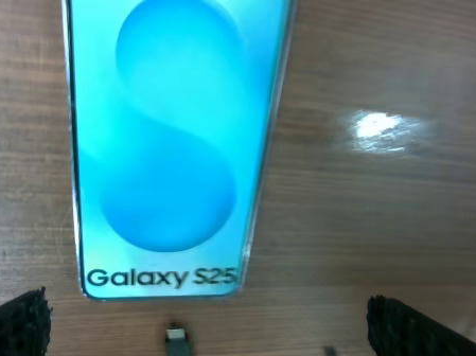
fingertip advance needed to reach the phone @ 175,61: 0.046 m.
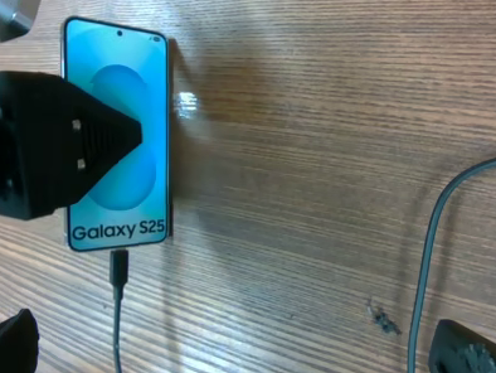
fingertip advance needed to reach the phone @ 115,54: 0.195 m.
